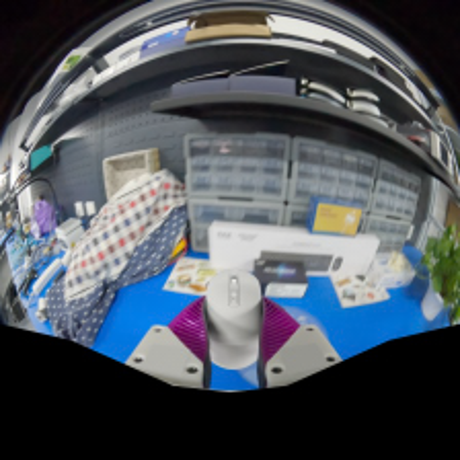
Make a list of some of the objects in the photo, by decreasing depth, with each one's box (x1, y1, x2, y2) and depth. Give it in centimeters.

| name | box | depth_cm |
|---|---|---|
| clear plastic drawer cabinet | [189, 197, 283, 253] | 53.6 |
| sticker sheet | [164, 257, 220, 296] | 50.3 |
| white keyboard box | [207, 222, 380, 275] | 49.1 |
| checkered cloth | [66, 170, 187, 302] | 46.4 |
| clear plastic drawer cabinet | [185, 133, 290, 201] | 46.1 |
| small black box | [253, 259, 308, 298] | 42.7 |
| sticker sheet | [331, 275, 390, 308] | 42.3 |
| clear plastic drawer cabinet | [288, 138, 378, 212] | 42.0 |
| yellow and blue box | [306, 197, 361, 236] | 41.0 |
| purple plastic object | [228, 76, 296, 97] | 28.1 |
| purple plastic object | [261, 298, 300, 363] | 10.1 |
| purple plastic object | [168, 298, 207, 361] | 10.0 |

